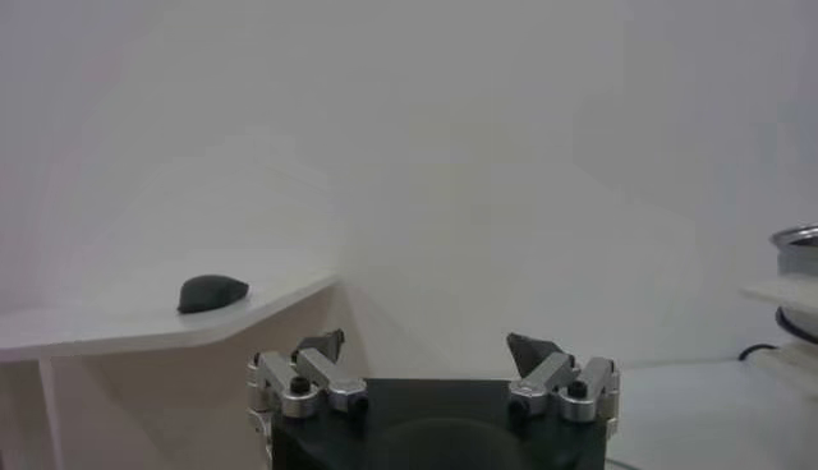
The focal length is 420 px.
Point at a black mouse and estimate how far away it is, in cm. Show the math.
Position in the image: (211, 291)
Endpoints: (181, 297), (248, 286)
Apparent span = sqrt((248 - 181)**2 + (297 - 286)**2) = 68 px
Physical span ~ 8.3 cm
Depth = focal length * physical span / apparent span = 420 * 8.3 / 68 = 51.3 cm
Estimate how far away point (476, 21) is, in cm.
64.3
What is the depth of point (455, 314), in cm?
70.2
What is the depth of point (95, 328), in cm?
50.0
